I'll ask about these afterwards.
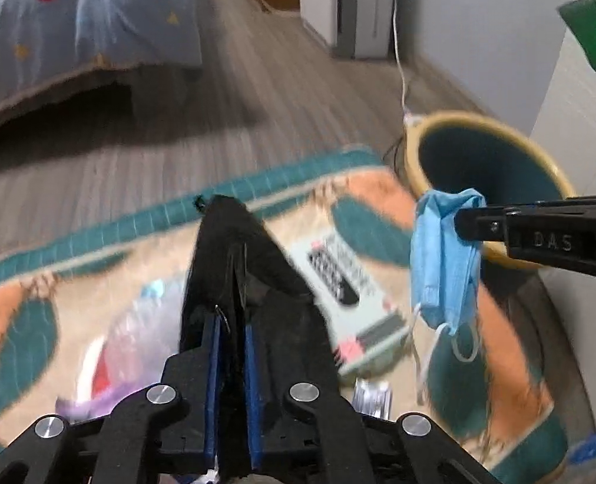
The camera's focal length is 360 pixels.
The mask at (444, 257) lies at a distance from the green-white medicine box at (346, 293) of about 11 centimetres.
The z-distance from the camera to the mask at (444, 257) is 21 centimetres.
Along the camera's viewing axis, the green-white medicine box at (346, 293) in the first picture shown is 30 centimetres out.
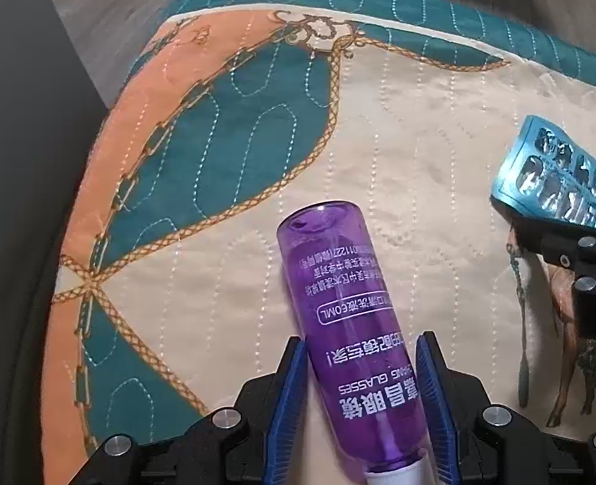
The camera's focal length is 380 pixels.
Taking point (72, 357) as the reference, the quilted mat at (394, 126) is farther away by 4 centimetres.
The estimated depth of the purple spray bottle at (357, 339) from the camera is 11 centimetres.
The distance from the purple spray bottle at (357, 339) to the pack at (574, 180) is 14 centimetres.
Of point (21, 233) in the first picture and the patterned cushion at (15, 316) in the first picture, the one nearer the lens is the patterned cushion at (15, 316) in the first picture.
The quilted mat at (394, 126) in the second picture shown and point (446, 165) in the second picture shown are 3 centimetres apart.
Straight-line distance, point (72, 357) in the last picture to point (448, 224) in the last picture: 17 centimetres.
